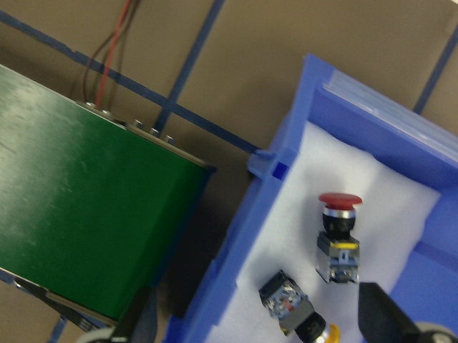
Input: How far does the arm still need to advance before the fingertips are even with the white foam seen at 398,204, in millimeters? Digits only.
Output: 179
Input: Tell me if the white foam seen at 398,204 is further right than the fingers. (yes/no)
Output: Yes.
